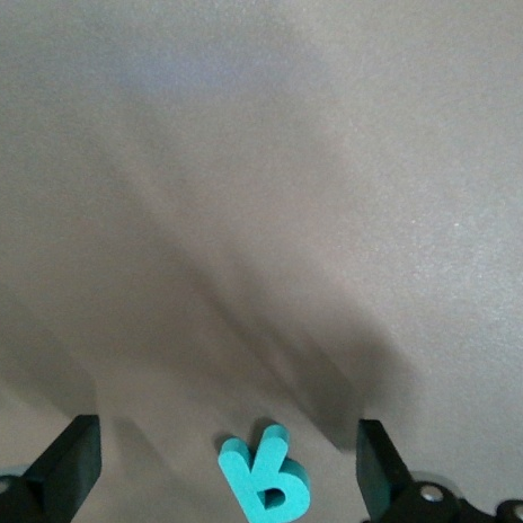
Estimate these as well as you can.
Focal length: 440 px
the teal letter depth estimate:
5.9 inches
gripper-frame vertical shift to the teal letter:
0.4 inches down
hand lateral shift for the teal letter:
0.6 inches to the right
